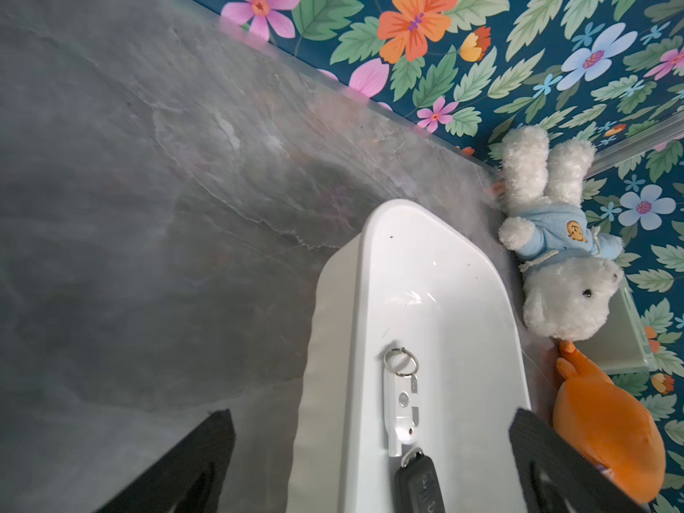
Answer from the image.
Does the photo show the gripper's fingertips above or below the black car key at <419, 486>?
above
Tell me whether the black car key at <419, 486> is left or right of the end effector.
right
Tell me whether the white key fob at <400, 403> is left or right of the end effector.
right
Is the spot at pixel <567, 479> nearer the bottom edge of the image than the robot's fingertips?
yes
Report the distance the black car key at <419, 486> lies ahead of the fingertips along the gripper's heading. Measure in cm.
4.1 centimeters
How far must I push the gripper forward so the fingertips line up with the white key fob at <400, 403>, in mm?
80 millimeters
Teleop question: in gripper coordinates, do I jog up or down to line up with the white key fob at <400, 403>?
down
